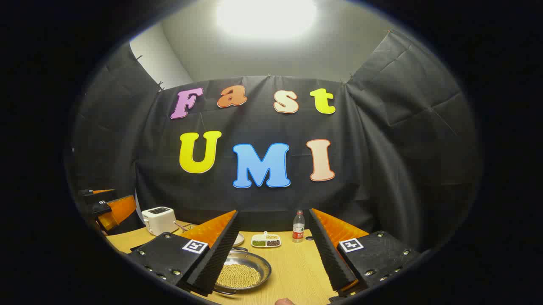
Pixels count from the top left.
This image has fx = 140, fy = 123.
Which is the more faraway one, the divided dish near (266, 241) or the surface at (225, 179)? surface at (225, 179)
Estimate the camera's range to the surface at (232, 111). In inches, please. 36.1
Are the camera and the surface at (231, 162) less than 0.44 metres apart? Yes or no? no
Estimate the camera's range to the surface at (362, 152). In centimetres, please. 79.4
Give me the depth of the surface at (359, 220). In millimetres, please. 719
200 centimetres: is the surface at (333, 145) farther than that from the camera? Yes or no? no
